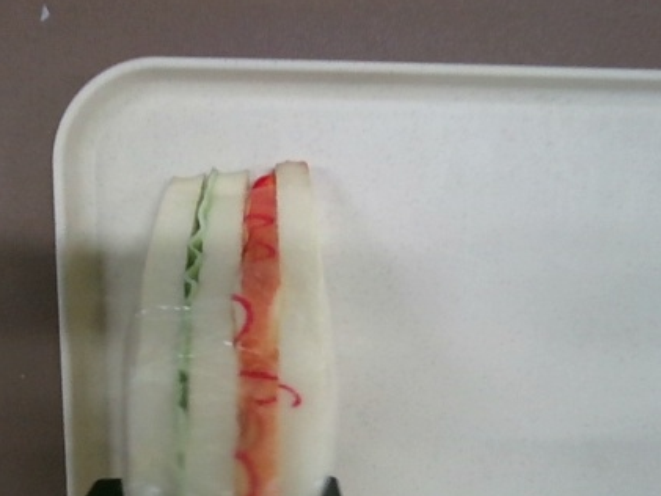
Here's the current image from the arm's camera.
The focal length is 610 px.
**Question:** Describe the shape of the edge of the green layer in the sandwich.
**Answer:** The green layer has a wavy, ruffled edge.

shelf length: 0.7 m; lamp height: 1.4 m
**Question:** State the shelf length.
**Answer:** 0.7 m

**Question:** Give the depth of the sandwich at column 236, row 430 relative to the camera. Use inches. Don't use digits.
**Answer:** five inches

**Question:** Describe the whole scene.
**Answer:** A pale tray with rounded corners and a raised rim rests on a brown surface. On its left side lies what looks like a white-bread sandwich with a green layer and a red-orange layer, while the rest of the visible tray is empty. Dark tips, probably the gripper's fingers, show at the bottom edge.

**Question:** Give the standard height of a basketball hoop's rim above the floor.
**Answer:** 10 feet (about 3.05 m)

